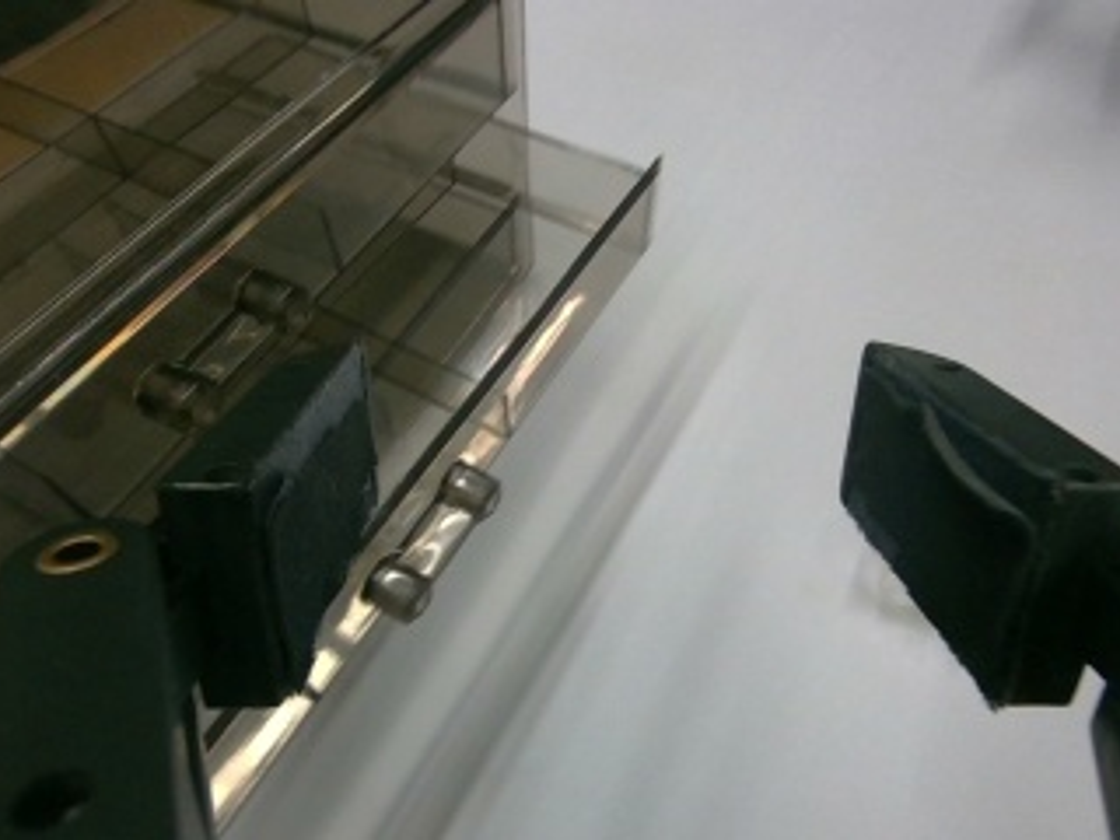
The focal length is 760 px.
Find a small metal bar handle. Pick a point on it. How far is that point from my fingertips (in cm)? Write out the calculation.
Where the fingertips would meet: at (628, 433), depth ≈ 11.2 cm
Small metal bar handle: at (404, 579), depth ≈ 14.2 cm
Forward = object depth − fingertip depth = 14.2 − 11.2 = 3.0 cm
Right of the fingertips ≈ -3.9 cm
Down from the fingertips ≈ 2.8 cm
Distance = √(forward² + right² + down²) = √(3.0² + (-3.9)² + 2.8²) = 5.7 cm
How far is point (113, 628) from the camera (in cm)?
6.1
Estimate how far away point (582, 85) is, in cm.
32.8
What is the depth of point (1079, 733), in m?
0.183
